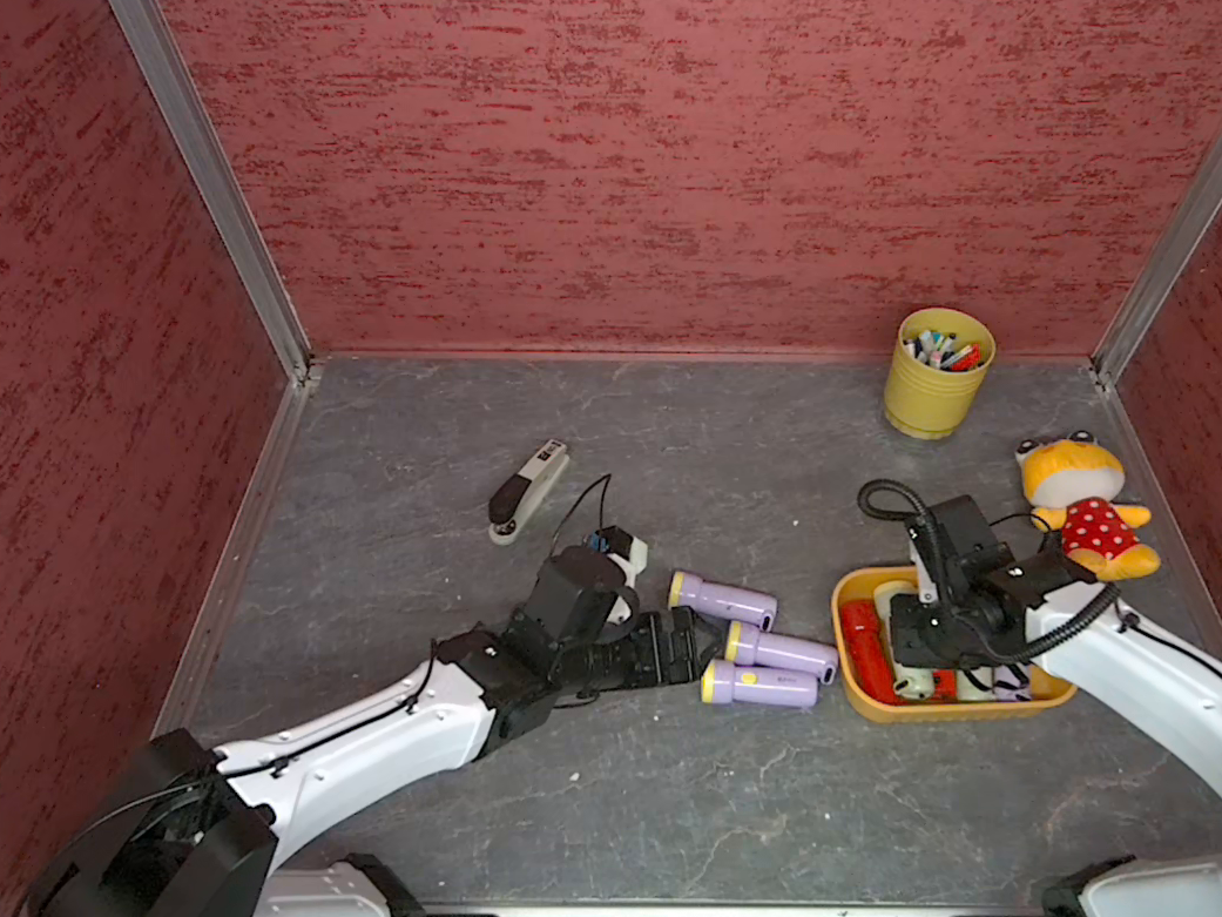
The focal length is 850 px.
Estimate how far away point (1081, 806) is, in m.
0.851
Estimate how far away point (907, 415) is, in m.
1.101
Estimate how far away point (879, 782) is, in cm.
86.1
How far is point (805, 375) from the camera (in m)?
1.222
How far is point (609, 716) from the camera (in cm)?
90.1
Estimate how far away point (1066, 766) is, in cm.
87.6
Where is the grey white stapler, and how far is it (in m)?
(545, 469), 1.059 m
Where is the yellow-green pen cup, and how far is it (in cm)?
(939, 362), 105.6 cm
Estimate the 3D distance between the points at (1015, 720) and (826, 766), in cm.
20.7
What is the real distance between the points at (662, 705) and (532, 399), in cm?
47.8
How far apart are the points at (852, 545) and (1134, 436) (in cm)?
49.8
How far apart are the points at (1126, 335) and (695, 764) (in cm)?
85.9
